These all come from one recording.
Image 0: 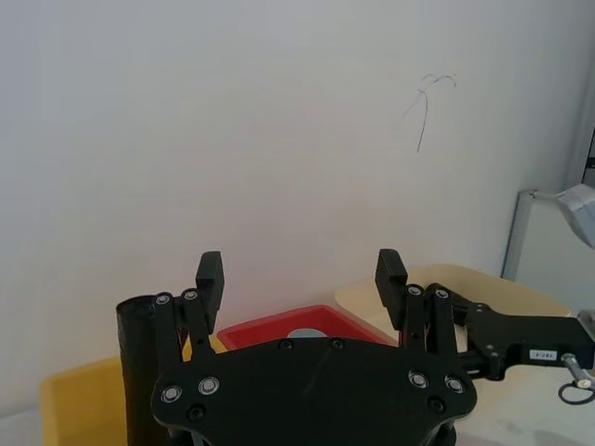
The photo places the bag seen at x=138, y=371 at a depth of 0.29 m.
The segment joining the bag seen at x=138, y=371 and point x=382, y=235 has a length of 0.53 m.
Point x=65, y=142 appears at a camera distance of 0.37 m.
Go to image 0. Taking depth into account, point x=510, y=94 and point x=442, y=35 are 0.29 m apart.
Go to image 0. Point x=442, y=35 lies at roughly 0.66 m from the camera.
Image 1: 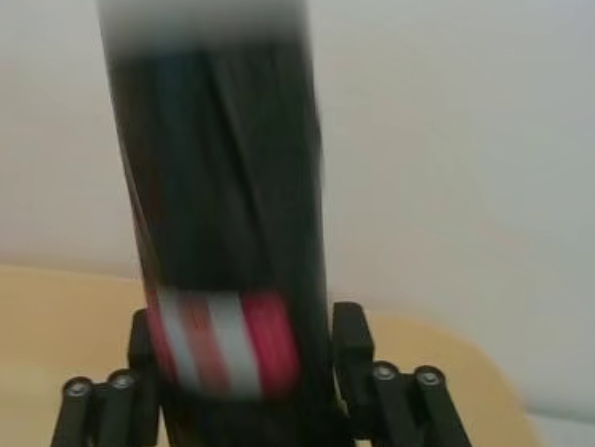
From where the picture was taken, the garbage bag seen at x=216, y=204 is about 0.12 m away.
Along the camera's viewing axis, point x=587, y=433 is 0.44 m out.
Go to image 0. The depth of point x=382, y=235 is 0.72 m.
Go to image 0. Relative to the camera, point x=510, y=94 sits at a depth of 0.84 m.
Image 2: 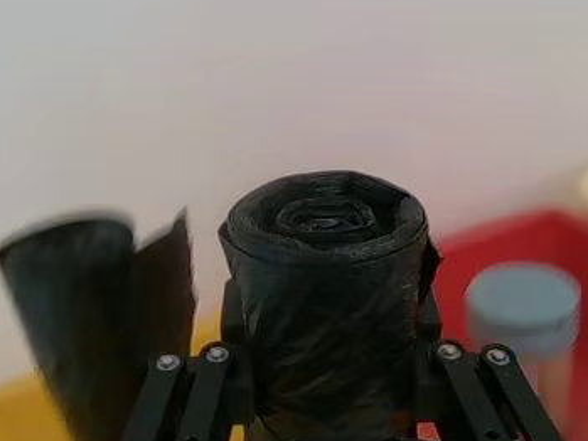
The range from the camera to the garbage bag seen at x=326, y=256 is 0.14 m.
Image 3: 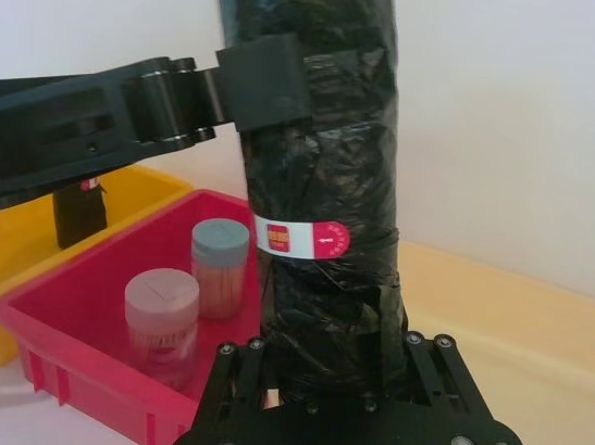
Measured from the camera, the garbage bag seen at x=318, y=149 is 0.10 m away.
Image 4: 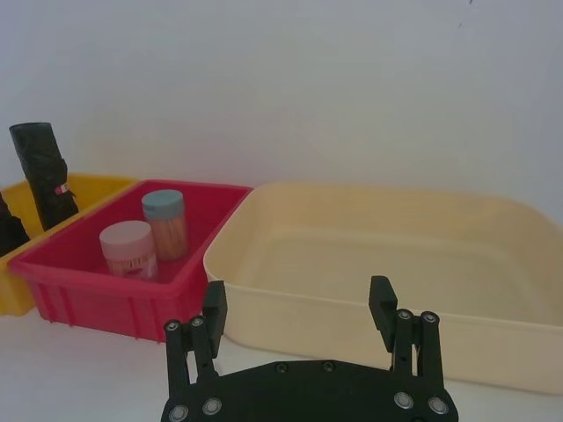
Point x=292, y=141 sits 0.52 m from the camera.
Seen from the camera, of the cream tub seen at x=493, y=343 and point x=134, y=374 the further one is point x=134, y=374.
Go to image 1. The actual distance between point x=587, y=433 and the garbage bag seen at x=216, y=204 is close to 0.40 m.
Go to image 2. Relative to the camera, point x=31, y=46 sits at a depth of 0.31 m.
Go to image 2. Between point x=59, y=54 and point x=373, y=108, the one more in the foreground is point x=59, y=54.
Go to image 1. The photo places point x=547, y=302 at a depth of 0.44 m.
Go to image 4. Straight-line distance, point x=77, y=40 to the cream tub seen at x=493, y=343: 0.64 m.
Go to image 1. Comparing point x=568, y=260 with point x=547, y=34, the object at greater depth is point x=568, y=260.
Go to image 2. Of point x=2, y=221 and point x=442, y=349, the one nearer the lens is point x=442, y=349.
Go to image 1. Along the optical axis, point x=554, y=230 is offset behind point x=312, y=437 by 0.27 m.
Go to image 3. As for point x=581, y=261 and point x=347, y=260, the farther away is point x=581, y=261.
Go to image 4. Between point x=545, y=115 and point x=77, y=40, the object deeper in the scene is point x=77, y=40.
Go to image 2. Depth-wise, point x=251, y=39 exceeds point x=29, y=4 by 0.05 m.
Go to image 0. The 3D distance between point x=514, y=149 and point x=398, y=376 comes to 0.97 m.
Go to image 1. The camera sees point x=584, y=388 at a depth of 0.47 m.
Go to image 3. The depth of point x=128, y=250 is 0.38 m.
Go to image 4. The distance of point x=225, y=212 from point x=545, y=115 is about 0.44 m.
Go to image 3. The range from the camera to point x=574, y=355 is 0.39 m.
